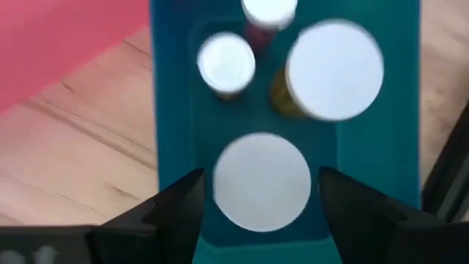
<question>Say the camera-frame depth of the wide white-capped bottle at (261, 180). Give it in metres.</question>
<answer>Close to 0.109 m.</answer>
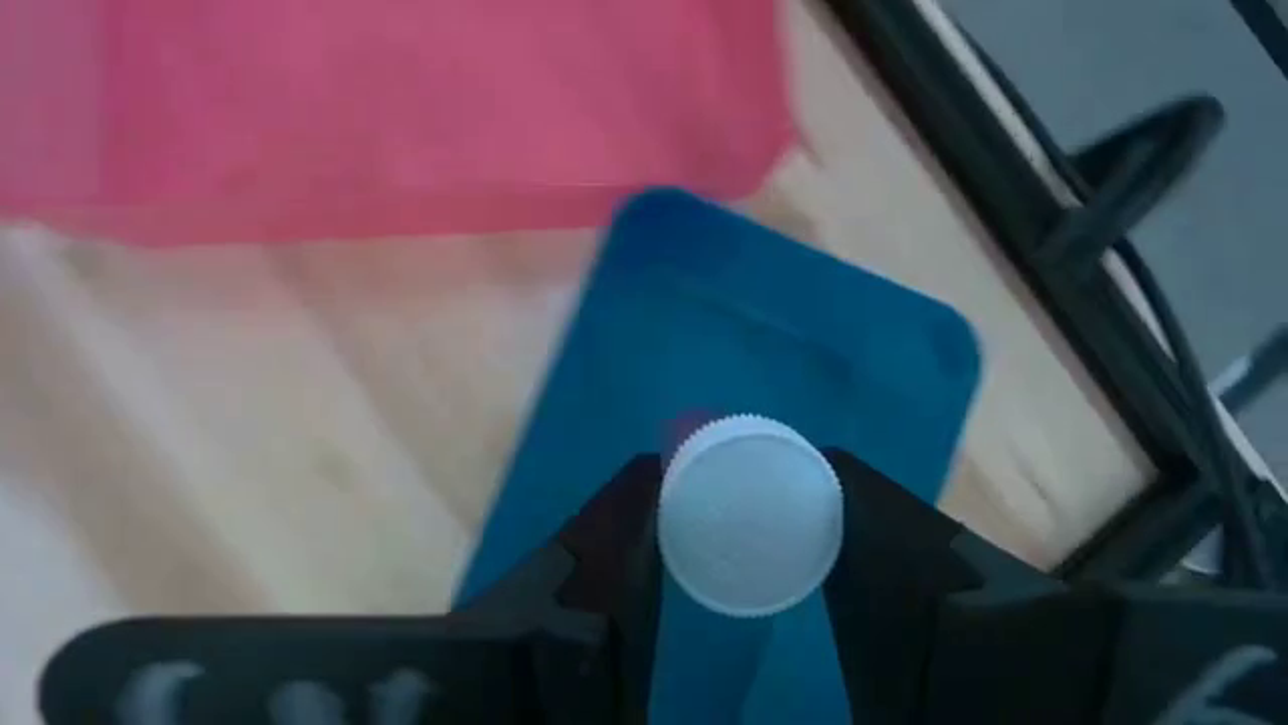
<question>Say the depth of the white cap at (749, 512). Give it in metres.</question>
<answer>Close to 0.083 m.</answer>
